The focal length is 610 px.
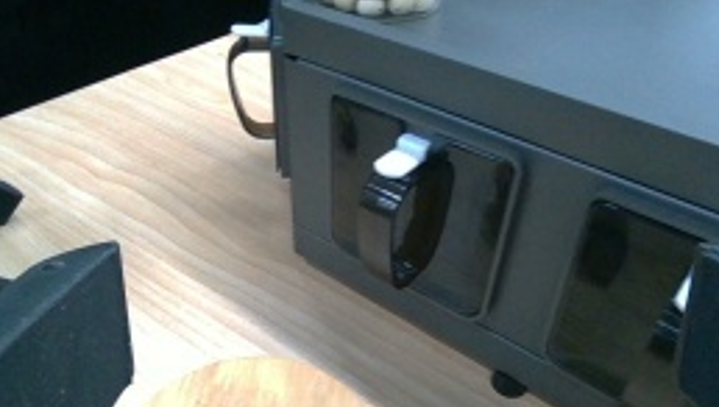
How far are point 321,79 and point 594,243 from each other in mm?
111

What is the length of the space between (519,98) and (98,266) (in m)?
0.132

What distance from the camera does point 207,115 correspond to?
1.411 ft

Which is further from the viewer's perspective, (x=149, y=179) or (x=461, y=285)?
(x=149, y=179)

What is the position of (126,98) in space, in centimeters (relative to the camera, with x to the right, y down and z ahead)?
(-17.3, -7.7, 45.1)

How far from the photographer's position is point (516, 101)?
17.9 cm

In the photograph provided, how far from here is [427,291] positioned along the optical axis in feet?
0.781

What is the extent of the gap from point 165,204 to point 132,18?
1124 mm

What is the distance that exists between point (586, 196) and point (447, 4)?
5.64 inches

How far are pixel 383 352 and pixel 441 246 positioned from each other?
5.8cm

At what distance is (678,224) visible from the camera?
160 millimetres

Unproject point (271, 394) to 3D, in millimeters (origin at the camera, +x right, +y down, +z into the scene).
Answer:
(-20, 45, 139)

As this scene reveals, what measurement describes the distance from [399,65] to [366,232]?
0.056m

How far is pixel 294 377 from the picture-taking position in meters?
0.143

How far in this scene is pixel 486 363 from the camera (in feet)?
0.784

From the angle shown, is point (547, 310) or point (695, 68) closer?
point (547, 310)

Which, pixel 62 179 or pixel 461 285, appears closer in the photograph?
pixel 461 285

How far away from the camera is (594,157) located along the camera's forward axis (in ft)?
0.560

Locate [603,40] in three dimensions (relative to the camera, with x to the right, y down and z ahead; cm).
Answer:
(10.0, -6.7, 25.4)

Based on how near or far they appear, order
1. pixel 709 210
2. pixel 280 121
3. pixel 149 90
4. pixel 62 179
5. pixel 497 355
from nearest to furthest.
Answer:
pixel 709 210 < pixel 497 355 < pixel 280 121 < pixel 62 179 < pixel 149 90

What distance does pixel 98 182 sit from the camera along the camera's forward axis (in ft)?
1.163

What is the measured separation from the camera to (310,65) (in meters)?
0.226

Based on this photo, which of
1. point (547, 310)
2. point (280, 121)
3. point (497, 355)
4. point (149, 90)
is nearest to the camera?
point (547, 310)
